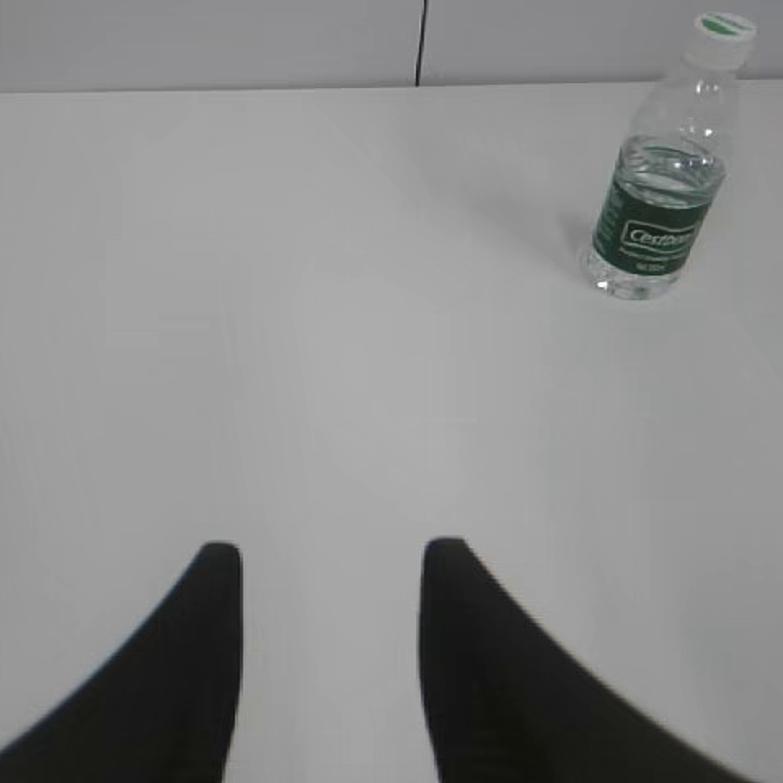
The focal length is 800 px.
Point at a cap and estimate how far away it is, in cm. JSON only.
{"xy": [723, 39], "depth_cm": 40.8}
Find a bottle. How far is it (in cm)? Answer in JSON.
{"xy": [667, 175], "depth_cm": 46.5}
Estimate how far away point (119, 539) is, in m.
0.400
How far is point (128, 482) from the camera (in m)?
0.423
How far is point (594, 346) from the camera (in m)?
0.493
